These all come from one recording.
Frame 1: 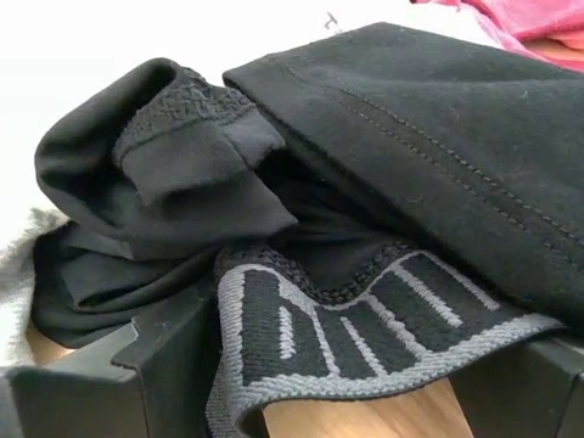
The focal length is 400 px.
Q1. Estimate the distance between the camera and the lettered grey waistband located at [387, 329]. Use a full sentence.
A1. From the lens, the lettered grey waistband located at [387, 329] is about 7.4 cm away.

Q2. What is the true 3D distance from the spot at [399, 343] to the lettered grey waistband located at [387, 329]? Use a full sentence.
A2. The straight-line distance between the spot at [399, 343] and the lettered grey waistband located at [387, 329] is 0.4 cm.

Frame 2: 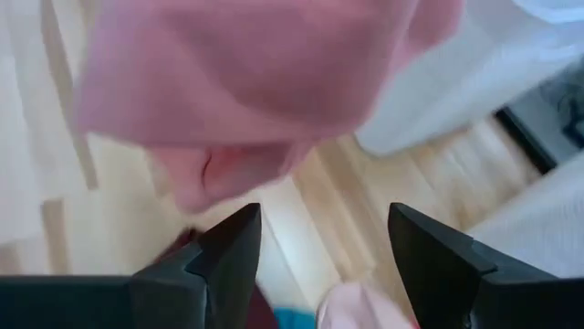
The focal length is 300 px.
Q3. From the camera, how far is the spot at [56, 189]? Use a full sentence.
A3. In camera coordinates, the spot at [56, 189] has a depth of 25.2 cm.

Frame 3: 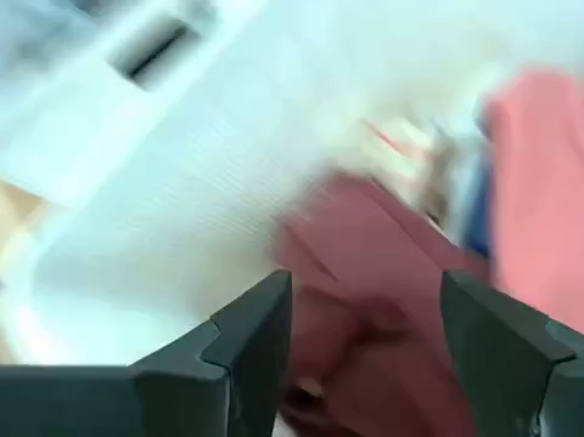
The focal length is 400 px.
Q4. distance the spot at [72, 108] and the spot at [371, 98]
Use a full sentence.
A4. The spot at [371, 98] lies at a distance from the spot at [72, 108] of about 19.6 cm.

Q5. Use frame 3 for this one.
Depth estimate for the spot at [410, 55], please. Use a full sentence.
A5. The photo places the spot at [410, 55] at a depth of 28.3 cm.

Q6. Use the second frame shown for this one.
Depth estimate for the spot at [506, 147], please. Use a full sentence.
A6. The photo places the spot at [506, 147] at a depth of 47.3 cm.

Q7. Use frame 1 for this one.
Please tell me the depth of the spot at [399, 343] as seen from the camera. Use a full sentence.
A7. The distance from the camera to the spot at [399, 343] comes out to 7.0 cm.

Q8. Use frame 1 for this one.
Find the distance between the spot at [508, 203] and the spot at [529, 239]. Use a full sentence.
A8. In the real scene, the spot at [508, 203] and the spot at [529, 239] are separated by 0.8 cm, point to point.

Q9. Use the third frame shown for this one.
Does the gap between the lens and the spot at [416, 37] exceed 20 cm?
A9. yes

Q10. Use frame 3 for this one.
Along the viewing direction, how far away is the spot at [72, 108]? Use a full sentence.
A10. The spot at [72, 108] lies at roughly 25.7 cm from the camera.

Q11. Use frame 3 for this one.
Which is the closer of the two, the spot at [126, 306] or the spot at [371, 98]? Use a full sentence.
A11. Weighing the spot at [126, 306] against the spot at [371, 98] for camera distance, the nearer is the spot at [126, 306].

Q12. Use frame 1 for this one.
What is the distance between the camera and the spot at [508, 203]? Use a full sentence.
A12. The distance from the camera to the spot at [508, 203] comes out to 7.4 cm.

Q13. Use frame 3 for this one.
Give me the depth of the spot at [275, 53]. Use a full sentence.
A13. The camera depth at the spot at [275, 53] is 20.9 cm.

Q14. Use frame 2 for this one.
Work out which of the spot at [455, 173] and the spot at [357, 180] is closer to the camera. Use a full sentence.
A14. Depth-wise, of the spot at [455, 173] and the spot at [357, 180], the nearer is the spot at [357, 180].

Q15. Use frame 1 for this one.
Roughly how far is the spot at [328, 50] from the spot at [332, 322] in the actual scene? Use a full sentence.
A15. The spot at [328, 50] and the spot at [332, 322] sit about 7.6 cm from each other.

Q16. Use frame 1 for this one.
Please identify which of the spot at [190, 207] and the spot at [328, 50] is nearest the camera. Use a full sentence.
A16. Comparing how far the spot at [190, 207] and the spot at [328, 50] are from the camera, the nearer is the spot at [190, 207].

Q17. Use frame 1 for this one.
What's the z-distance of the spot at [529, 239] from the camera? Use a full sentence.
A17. The distance from the camera to the spot at [529, 239] comes out to 7.1 cm.

